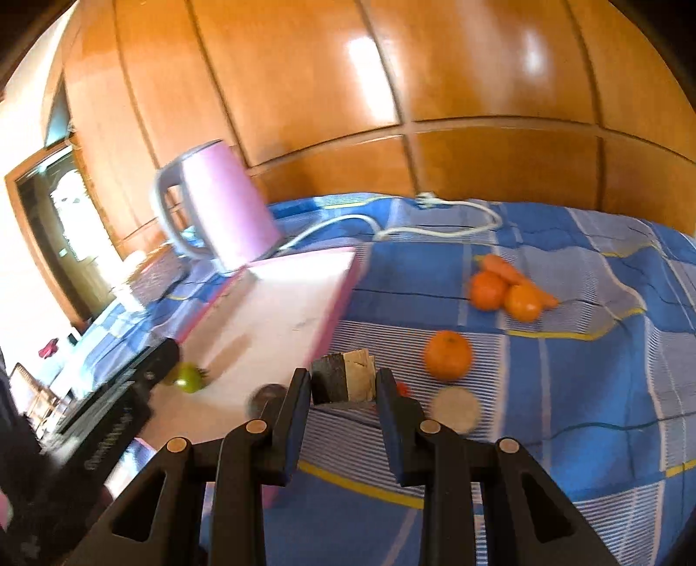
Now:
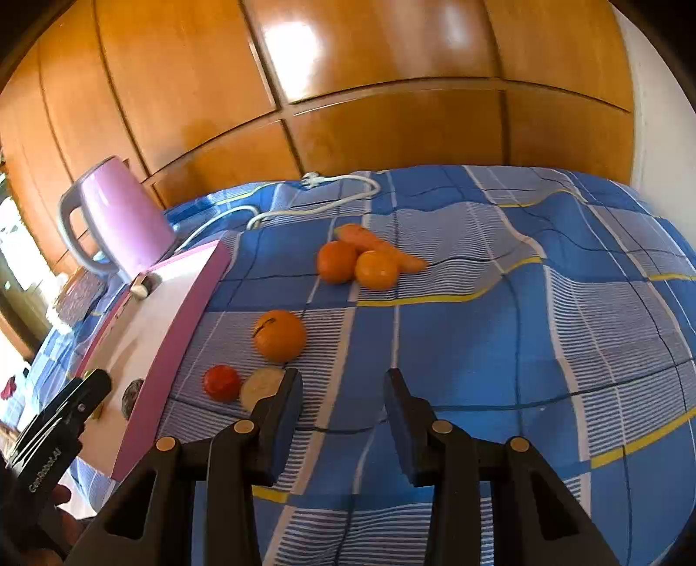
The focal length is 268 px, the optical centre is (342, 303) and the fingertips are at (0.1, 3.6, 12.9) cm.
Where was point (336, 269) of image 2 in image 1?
[489, 298]
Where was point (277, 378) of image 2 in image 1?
[468, 398]
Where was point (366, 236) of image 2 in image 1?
[507, 269]
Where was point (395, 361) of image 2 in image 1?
[548, 387]
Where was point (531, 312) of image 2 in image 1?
[638, 355]
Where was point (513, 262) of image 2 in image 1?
[623, 310]
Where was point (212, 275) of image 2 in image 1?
[350, 282]
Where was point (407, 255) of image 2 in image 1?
[543, 292]
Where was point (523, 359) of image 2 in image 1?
[633, 392]
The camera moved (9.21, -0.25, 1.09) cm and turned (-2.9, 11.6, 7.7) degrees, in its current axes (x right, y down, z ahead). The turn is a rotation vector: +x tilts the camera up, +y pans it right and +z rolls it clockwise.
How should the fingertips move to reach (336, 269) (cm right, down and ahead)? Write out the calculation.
In image 1: (489, 298)
Lens distortion: too large to triangulate
Depth ≈ 23.1 cm
Right of the camera = (x - centre x) * depth / focal length = (336 - 342) * 23.1 / 268 = -0.5 cm
Down from the camera = (y - centre y) * depth / focal length = (269 - 303) * 23.1 / 268 = -2.9 cm
Offset = (right, down, depth) - fingertips = (-0.5, -2.9, 23.1) - (0.1, 3.6, 12.9) = (-0.6, -6.5, 10.2) cm
Would closing now pinch that exact spot? no
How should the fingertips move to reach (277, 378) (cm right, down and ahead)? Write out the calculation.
In image 1: (468, 398)
Lens distortion: too large to triangulate
Depth ≈ 15.3 cm
Right of the camera ≈ -3.9 cm
Down from the camera ≈ 4.5 cm
Offset = (right, down, depth) - fingertips = (-3.9, 4.5, 15.3) - (0.1, 3.6, 12.9) = (-4.0, 0.9, 2.4) cm
Would closing now pinch that exact spot? no
